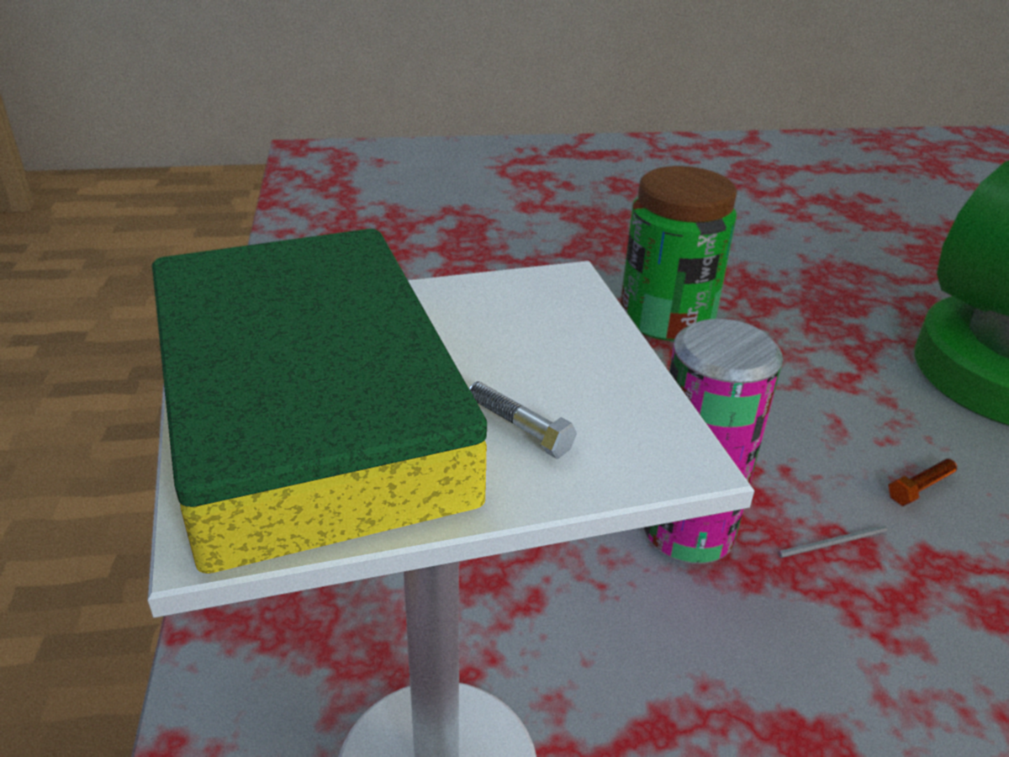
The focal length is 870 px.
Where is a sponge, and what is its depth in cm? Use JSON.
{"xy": [309, 399], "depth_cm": 20.5}
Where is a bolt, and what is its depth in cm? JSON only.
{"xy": [527, 420], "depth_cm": 23.5}
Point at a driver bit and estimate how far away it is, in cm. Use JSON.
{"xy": [832, 542], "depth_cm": 50.2}
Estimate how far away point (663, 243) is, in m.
0.623
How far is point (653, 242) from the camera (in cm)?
62.7
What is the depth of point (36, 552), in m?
1.503
